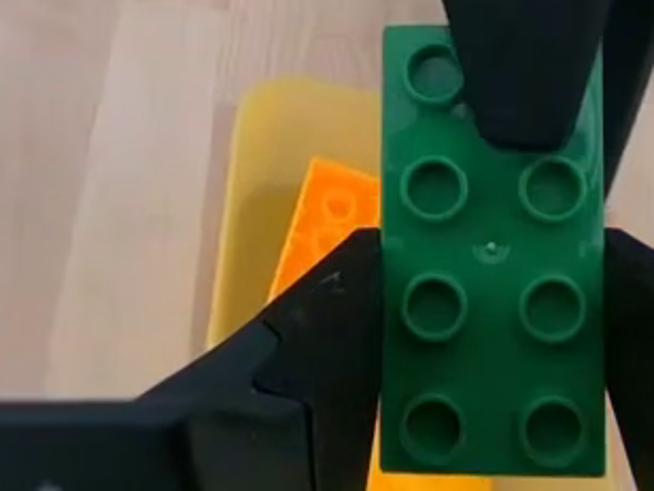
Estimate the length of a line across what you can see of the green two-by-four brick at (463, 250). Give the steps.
Real size ≈ 3.0 cm
Edge pixels: (383, 250), (601, 250)
Size in pixels = 601 − 383 = 218 px
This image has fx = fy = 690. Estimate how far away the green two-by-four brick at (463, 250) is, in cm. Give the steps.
Depth = focal length × real size ÷ size in pixels = 690 × 3.0 ÷ 218 = 9.5 cm
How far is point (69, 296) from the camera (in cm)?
24.0
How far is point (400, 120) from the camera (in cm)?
9.8
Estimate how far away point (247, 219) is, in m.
0.270
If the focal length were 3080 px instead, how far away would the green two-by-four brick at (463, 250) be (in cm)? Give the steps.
Depth = focal length × real size ÷ size in pixels = 3080 × 3.0 ÷ 218 = 42.4 cm
